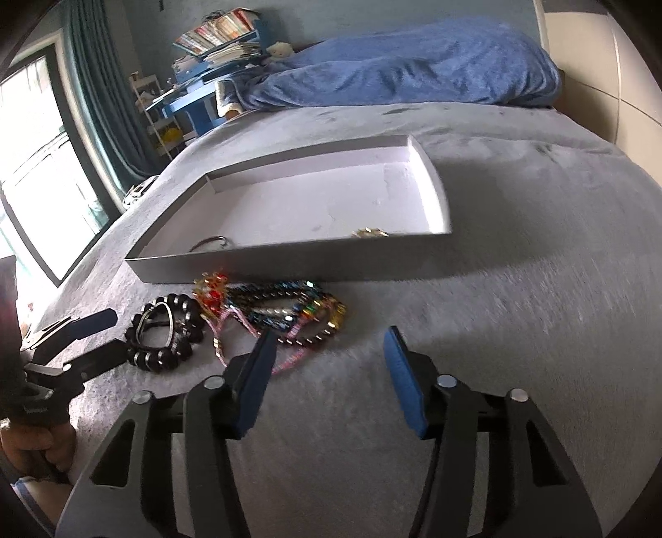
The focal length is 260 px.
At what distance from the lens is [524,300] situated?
4.85 inches

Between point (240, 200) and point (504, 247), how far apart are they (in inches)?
11.58

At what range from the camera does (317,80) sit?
78.6 centimetres

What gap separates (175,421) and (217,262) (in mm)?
129

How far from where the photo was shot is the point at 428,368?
0.08m

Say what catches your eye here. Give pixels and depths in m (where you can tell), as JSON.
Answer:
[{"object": "metal ring", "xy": [212, 243]}, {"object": "window", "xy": [33, 166]}, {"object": "grey blanket", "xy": [537, 310], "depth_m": 0.115}, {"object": "black bead bracelet", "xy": [166, 356]}, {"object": "blue blanket", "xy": [413, 67], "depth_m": 0.655}, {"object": "shallow grey box", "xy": [290, 265], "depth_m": 0.164}]

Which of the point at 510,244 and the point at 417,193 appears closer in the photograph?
the point at 510,244

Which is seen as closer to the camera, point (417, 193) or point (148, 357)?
point (148, 357)

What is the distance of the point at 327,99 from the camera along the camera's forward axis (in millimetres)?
797

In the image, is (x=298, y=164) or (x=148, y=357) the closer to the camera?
(x=148, y=357)

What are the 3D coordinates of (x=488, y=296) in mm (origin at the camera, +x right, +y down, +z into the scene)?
(98, 16, 133)

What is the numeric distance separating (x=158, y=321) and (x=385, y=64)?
3.264 ft

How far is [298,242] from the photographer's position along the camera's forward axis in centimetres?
14.9

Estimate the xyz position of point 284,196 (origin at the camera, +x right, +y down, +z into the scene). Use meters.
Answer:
(-0.050, -0.085, 0.277)

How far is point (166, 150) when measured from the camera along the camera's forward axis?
1673 mm

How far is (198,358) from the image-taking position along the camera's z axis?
0.15 m

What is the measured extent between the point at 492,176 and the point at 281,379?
0.29m

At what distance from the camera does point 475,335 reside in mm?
119
